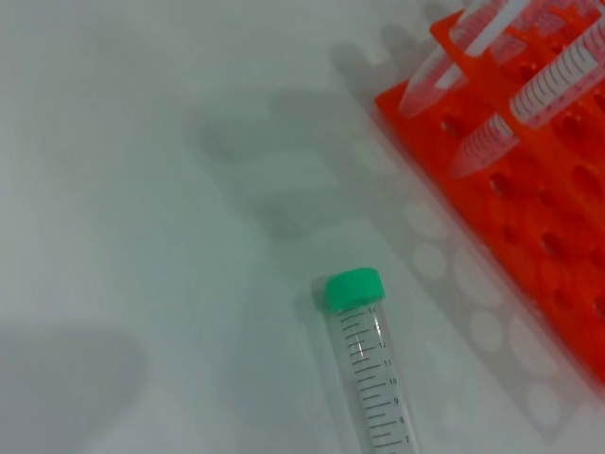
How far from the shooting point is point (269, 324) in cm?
20.5

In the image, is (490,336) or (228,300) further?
(490,336)

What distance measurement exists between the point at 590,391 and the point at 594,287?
0.046 meters

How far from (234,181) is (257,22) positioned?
8.6 centimetres

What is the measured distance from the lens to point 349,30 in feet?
0.936

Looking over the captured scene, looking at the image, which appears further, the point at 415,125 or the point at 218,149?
the point at 415,125

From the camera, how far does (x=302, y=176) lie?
0.238m

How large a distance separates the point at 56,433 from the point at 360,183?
0.149 metres

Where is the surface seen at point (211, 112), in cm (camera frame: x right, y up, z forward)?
(-3.4, 4.8, 23.4)

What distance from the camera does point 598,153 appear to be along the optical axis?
0.236 m

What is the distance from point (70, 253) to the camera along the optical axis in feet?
0.620

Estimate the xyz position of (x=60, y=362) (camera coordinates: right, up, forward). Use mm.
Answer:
(-71, -40, 175)

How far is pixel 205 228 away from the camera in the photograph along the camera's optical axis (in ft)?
0.693

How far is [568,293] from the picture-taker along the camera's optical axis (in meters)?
0.255

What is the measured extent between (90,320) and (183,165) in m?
0.067

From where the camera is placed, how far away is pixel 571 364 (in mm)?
252

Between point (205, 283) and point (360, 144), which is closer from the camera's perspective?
point (205, 283)
